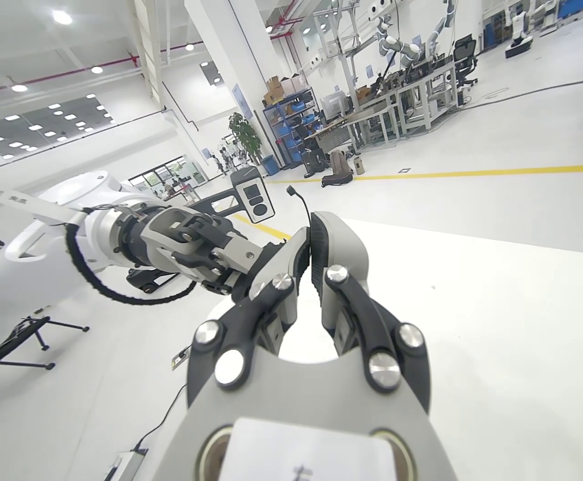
farther-by point 83,36 vs point 303,208:
166 cm
nearer of point 109,312 and point 298,47:
point 109,312
point 411,159 depth:
279 cm
lens-to-point 89,296 distance:
337 cm
Euclidean point 411,159–point 298,47:
580 cm
camera depth of point 141,97:
603 cm
